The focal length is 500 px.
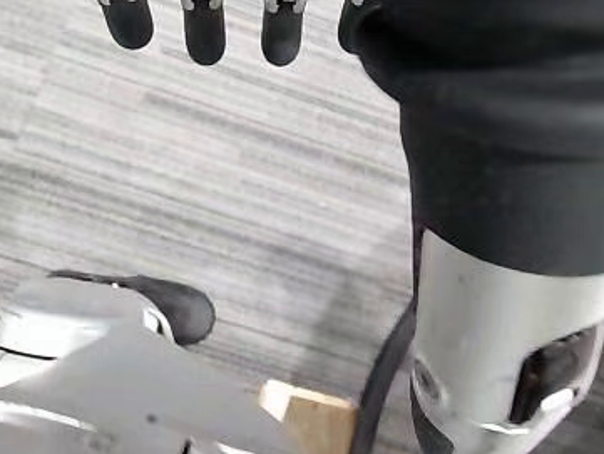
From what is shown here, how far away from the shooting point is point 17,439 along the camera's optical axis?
13.2 cm

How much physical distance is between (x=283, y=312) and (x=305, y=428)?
11.9 cm

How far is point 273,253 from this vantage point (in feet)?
1.931

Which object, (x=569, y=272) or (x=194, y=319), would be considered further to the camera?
(x=194, y=319)

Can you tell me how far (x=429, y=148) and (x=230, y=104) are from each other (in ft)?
1.868

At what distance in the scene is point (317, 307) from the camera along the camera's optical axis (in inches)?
23.17

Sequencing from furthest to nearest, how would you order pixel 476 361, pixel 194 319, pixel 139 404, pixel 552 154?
pixel 194 319 → pixel 139 404 → pixel 476 361 → pixel 552 154

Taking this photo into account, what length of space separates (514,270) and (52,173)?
57.7cm

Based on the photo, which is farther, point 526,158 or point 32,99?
point 32,99

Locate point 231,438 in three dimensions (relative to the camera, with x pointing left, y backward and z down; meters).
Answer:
(0.025, -0.183, 0.073)

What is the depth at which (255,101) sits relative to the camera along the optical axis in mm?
616

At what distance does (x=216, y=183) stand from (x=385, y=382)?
0.290 metres

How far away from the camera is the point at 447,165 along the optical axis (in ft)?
0.214

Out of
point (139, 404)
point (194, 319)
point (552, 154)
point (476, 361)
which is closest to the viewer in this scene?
point (552, 154)

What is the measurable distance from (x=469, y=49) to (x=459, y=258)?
3.0 cm

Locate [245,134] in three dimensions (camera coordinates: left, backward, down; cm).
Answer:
(7.0, -60.6, -11.3)

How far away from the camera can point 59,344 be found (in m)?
0.255

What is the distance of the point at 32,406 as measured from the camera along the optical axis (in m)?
0.146

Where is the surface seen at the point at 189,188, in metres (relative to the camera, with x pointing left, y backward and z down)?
(0.132, -0.581, -0.045)

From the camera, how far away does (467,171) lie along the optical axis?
64 millimetres

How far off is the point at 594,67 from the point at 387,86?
0.077ft

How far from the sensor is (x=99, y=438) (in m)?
0.143
